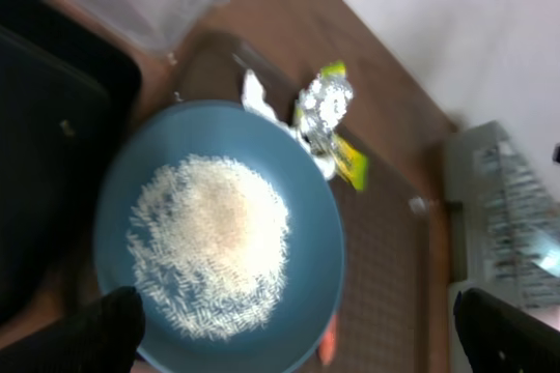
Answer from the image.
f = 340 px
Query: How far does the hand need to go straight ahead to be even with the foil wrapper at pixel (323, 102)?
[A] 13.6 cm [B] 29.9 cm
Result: B
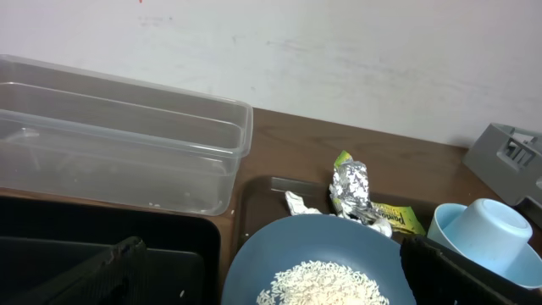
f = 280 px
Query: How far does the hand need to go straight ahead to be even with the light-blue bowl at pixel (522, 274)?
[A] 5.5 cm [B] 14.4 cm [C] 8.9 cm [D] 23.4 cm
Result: B
